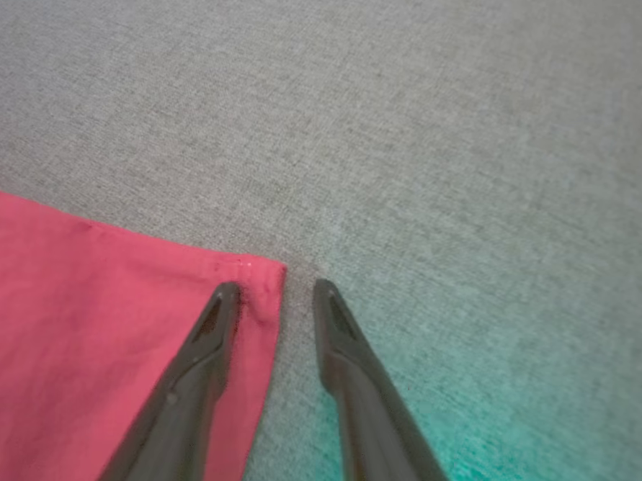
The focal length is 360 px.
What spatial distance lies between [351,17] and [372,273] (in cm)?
12.3

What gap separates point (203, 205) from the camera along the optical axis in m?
0.118

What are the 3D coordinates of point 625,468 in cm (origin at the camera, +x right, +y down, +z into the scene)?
(7.2, 5.4, 8.7)

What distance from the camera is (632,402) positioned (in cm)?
9.3

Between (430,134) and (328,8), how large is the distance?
8.6 centimetres

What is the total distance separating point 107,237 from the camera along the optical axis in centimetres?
11.1

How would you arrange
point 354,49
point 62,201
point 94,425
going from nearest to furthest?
point 94,425
point 62,201
point 354,49

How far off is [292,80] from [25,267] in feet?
0.387

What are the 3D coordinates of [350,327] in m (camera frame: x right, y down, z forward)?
(0.007, 0.022, 0.090)

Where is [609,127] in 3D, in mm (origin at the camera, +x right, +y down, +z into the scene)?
(97, -38, 133)

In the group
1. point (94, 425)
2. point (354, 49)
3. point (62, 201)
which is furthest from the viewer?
point (354, 49)

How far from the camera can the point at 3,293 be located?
95mm

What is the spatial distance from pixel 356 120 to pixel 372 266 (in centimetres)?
5.7

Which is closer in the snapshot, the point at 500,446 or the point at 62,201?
the point at 500,446

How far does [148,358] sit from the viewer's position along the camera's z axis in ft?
0.309

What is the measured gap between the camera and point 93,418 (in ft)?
0.282

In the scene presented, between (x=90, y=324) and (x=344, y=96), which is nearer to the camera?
(x=90, y=324)

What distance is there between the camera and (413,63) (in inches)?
5.84

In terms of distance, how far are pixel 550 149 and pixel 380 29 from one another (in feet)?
0.277

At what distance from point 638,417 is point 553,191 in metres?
0.065

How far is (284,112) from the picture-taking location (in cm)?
13.6

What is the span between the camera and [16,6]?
18.2 centimetres

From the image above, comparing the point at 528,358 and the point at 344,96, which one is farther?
the point at 344,96
